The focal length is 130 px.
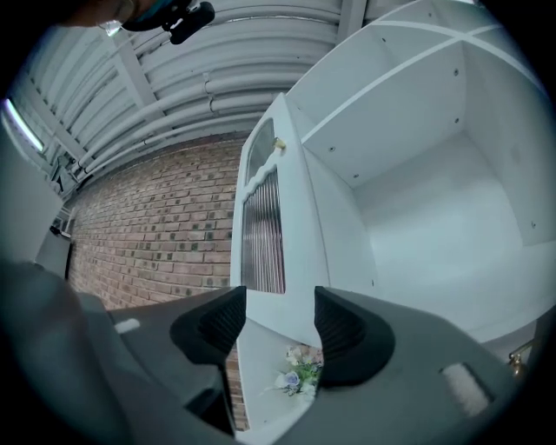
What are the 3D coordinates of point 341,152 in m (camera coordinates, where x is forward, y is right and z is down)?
(0.249, 0.138, -0.149)

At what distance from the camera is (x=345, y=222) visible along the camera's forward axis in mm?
224

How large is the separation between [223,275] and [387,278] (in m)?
0.63

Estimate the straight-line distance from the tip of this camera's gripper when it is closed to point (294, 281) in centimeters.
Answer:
6.0

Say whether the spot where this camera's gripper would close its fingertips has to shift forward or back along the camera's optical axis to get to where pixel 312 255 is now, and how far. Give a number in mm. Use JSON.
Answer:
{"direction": "forward", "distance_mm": 37}

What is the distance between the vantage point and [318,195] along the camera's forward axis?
0.19m

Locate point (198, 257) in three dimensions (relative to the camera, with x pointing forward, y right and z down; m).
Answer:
(0.605, -0.411, 0.189)

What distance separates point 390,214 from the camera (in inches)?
10.94

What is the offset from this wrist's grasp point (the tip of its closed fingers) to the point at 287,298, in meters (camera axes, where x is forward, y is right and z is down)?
(0.052, 0.019, 0.049)

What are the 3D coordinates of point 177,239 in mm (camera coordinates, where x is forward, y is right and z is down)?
(640, -574, 105)

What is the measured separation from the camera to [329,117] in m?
0.19

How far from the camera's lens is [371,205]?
32.1 cm

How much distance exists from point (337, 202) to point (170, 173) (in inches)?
47.66

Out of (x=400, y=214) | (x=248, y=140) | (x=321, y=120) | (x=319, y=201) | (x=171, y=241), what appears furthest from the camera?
(x=171, y=241)

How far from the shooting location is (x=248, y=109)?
0.88m

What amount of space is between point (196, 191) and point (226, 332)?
903 millimetres

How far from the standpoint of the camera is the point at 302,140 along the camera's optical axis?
232 mm

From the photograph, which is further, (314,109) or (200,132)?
(200,132)

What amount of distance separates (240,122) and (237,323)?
135.0 cm

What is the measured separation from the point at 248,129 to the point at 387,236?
1.33 metres

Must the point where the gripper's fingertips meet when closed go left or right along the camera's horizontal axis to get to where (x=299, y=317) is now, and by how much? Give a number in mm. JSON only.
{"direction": "right", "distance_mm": 32}

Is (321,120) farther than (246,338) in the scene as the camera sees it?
Yes

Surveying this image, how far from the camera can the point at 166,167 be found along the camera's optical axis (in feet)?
2.91

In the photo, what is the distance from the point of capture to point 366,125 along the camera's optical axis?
185mm

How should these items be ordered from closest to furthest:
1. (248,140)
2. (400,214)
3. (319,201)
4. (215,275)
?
(319,201)
(400,214)
(248,140)
(215,275)

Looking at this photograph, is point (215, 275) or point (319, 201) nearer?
point (319, 201)

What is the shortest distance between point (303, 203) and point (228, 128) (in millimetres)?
1283
